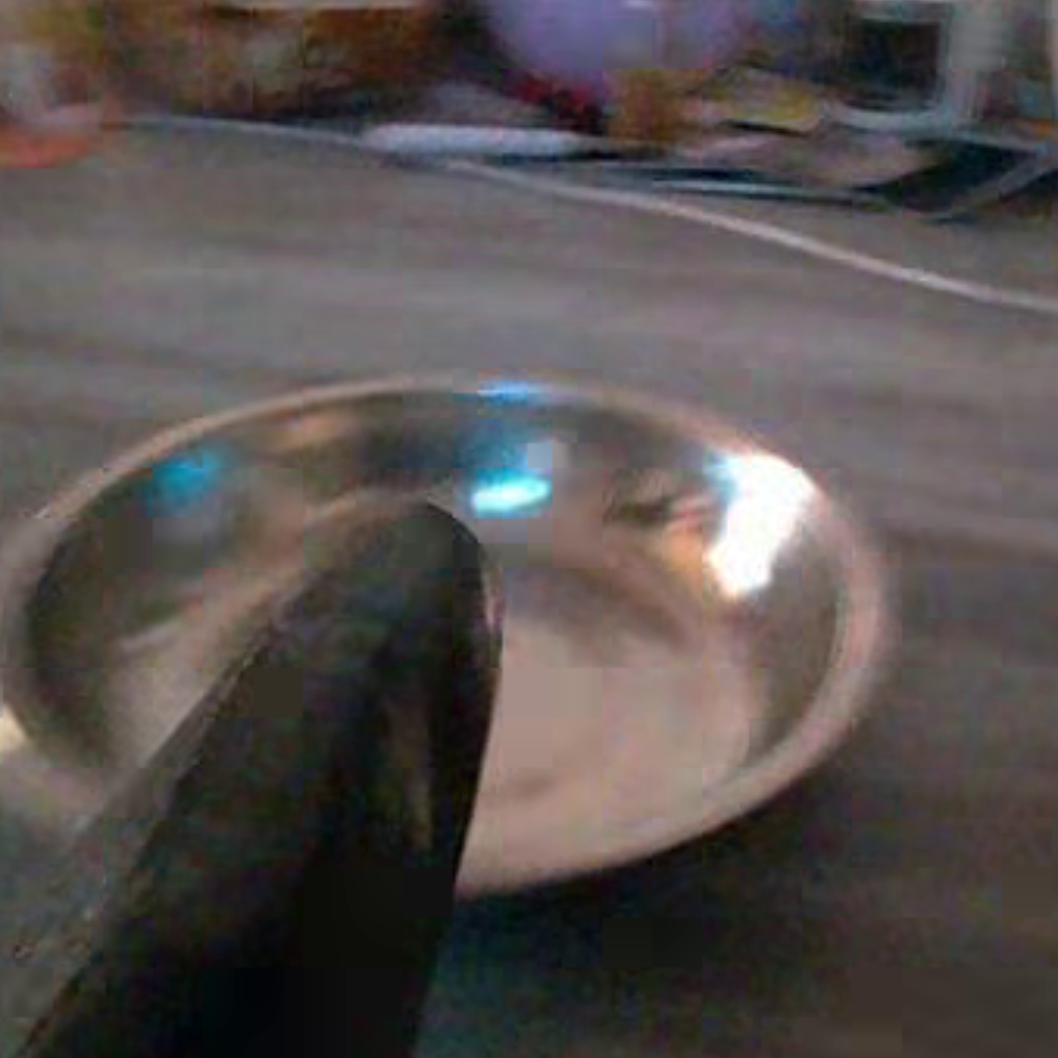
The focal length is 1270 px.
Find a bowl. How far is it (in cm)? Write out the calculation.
Pixel: (691, 17)
Endpoints: (488, 26), (753, 26)
Apparent size = 753 − 488 = 265 px
Actual size ≈ 11.7 cm
Depth = focal length × actual size / apparent size = 1270 × 11.7 / 265 = 56.1 cm
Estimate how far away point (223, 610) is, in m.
0.214
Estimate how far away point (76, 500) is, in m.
0.204
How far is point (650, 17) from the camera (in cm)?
52.6
